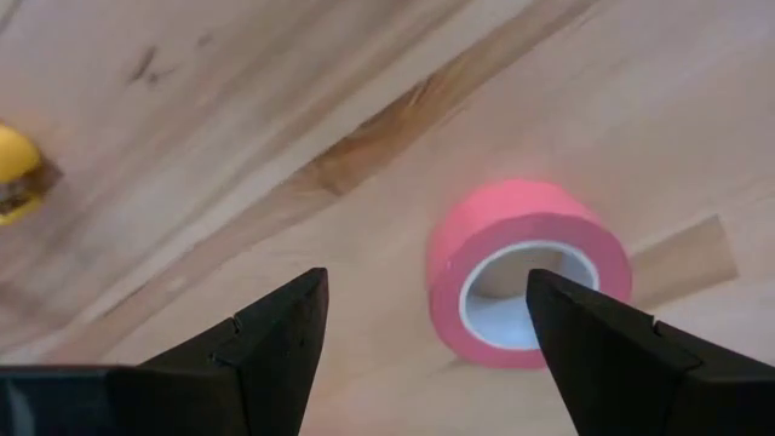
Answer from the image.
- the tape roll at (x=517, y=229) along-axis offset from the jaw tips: 0.3 in
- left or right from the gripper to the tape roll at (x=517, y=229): right
